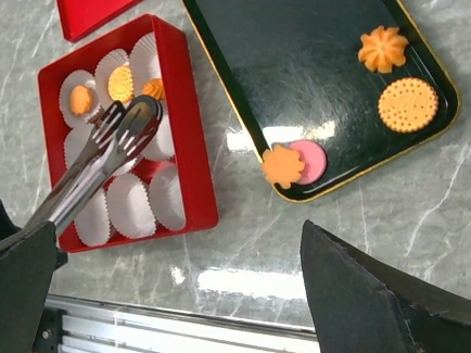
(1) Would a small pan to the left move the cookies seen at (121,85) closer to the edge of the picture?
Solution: No.
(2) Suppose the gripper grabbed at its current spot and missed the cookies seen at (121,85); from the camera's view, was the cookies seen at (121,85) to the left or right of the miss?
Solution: Left.
